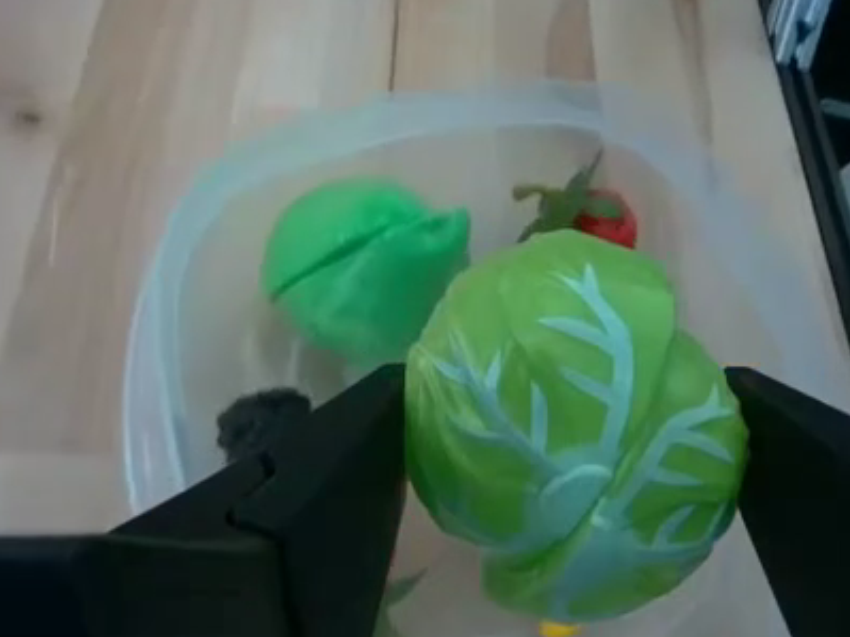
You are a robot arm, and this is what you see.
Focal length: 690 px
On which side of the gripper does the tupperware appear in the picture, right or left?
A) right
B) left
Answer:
B) left
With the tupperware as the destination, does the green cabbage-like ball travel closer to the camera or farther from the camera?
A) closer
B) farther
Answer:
B) farther
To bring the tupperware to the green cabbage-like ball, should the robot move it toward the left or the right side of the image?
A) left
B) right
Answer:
B) right
